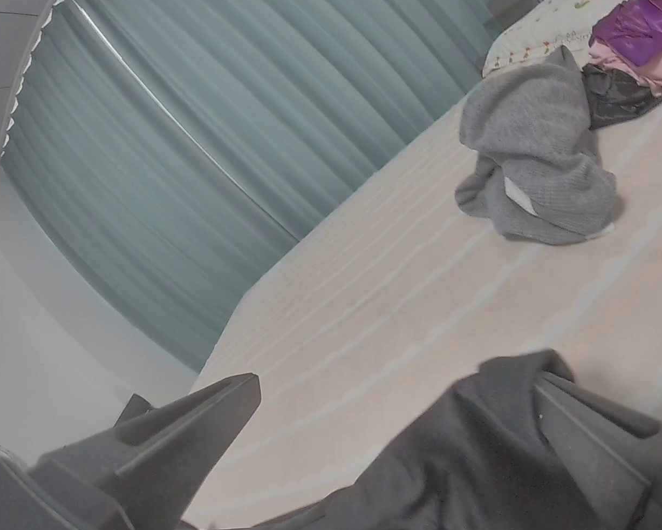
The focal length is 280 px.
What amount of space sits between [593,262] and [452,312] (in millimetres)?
129

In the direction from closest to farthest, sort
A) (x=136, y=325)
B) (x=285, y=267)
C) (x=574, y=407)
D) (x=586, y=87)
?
(x=574, y=407) < (x=586, y=87) < (x=285, y=267) < (x=136, y=325)

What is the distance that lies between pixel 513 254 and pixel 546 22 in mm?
729

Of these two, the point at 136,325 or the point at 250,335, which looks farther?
the point at 136,325

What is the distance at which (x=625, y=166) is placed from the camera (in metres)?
0.157

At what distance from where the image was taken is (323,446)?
0.833 ft

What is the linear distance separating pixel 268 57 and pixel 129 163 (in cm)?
106.0

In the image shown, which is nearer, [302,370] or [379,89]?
[302,370]

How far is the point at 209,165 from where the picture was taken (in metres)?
1.441

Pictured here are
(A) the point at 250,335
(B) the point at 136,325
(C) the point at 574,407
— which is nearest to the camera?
(C) the point at 574,407

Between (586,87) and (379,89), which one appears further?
(379,89)

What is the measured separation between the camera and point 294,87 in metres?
1.210

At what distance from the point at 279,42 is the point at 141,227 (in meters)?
1.403

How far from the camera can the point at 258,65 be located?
3.844 ft

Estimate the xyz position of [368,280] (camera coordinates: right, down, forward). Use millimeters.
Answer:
(58, 24, 434)

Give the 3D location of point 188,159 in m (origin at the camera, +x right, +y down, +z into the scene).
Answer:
(-0.815, -0.562, 1.438)

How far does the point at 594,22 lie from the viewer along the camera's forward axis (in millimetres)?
269

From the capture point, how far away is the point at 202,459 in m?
0.067

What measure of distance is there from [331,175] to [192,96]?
0.865 metres

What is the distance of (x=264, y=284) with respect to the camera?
117.5 cm

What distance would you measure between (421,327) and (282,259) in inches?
42.01

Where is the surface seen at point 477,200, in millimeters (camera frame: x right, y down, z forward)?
(182, -79, 312)

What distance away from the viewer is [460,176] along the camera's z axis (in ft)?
1.383
